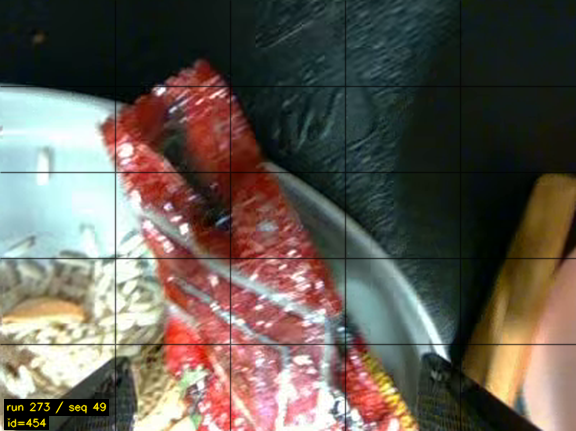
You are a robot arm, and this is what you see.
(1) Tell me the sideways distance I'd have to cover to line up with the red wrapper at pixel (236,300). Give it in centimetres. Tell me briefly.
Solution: Estimate: 0.7 cm to the left.
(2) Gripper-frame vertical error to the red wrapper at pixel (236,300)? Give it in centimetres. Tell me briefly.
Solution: Offset is 2.2 cm up.
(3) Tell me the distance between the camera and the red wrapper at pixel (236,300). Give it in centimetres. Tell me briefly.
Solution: 8.3 cm, roughly.
